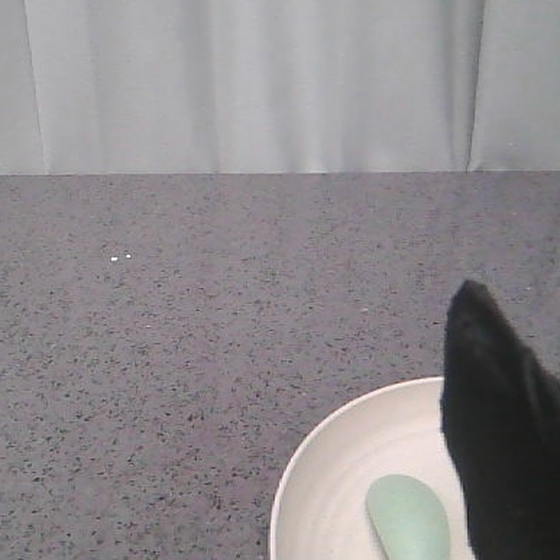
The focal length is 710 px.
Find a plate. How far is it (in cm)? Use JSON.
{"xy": [326, 550], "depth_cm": 32.7}
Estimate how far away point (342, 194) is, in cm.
69.6
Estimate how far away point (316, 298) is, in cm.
52.7
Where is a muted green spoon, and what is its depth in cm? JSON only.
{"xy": [407, 511], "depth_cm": 33.0}
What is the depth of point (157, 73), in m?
0.71
